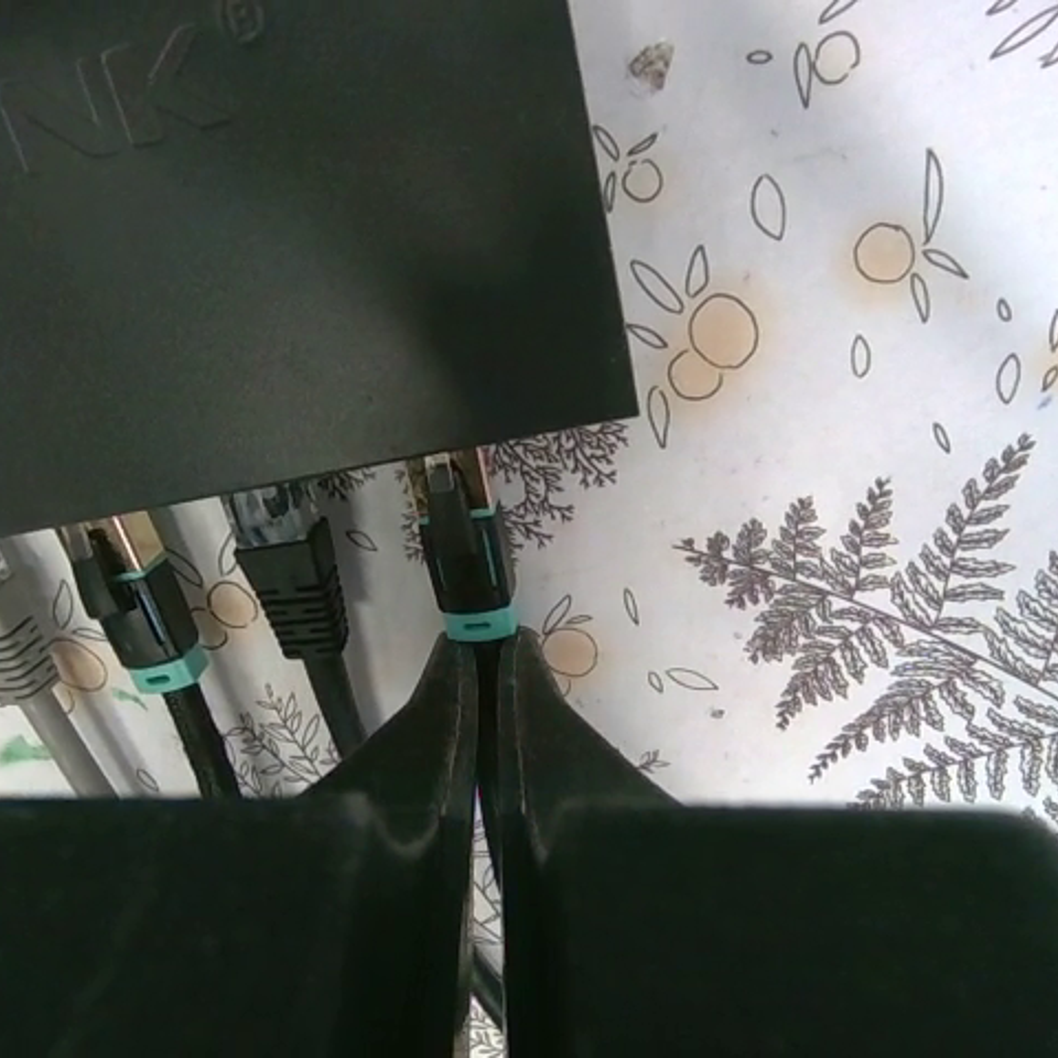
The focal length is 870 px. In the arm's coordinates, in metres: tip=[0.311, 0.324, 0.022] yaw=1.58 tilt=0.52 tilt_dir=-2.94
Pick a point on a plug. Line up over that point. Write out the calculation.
Plug: pixel (463, 563)
Spot straight below the gripper: (495, 639)
Offset right in the picture ≈ -0.003 m
Offset up in the picture ≈ 0.021 m
Picture right, in the arm's axes = (cos(yaw), sin(yaw)) = (cos(1.58), sin(1.58)) = (-0.009, 1.000)
Picture up, in the arm's axes = (-sin(yaw), cos(yaw)) = (-1.000, -0.009)
Move = offset right × picture right + offset up × picture up = -0.003 × (-0.009, 1.000) + 0.021 × (-1.000, -0.009) = (-0.021, -0.003) m
Goal = tip + move = (0.311, 0.324) + (-0.021, -0.003) = (0.290, 0.321) m
Distance to move = √((-0.021)² + (-0.003)²) = 0.021 m
Already lined up (within 0.02 m)? 0.021 ≥ 0.02, so no
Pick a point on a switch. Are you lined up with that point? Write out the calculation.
Switch: pixel (192, 243)
Spot straight below the gripper: (495, 639)
Offset right in the picture ≈ -0.034 m
Offset up in the picture ≈ 0.067 m
Picture right, in the arm's axes = (cos(yaw), sin(yaw)) = (cos(1.58), sin(1.58)) = (-0.009, 1.000)
Picture up, in the arm's axes = (-sin(yaw), cos(yaw)) = (-1.000, -0.009)
Move = offset right × picture right + offset up × picture up = -0.034 × (-0.009, 1.000) + 0.067 × (-1.000, -0.009) = (-0.067, -0.035) m
Goal = tip + move = (0.311, 0.324) + (-0.067, -0.035) = (0.244, 0.289) m
Distance to move = √((-0.067)² + (-0.035)²) = 0.076 m
Lined up (within 0.02 m)? 0.076 ≥ 0.02, so no
